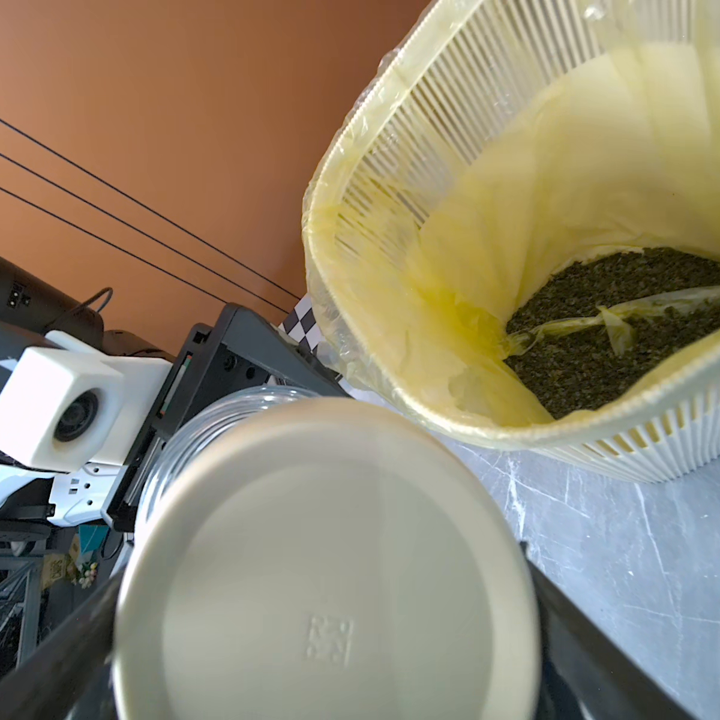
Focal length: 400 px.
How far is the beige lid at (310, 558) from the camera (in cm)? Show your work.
Physical size: about 7.2 cm
Edges: (133, 558), (524, 558)
Apparent size = 524 - 133 = 391 px
Distance = focal length * physical size / apparent size = 400 * 7.2 / 391 = 7.4 cm
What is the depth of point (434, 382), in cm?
18.6
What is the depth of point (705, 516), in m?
0.32
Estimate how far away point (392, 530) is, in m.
0.07
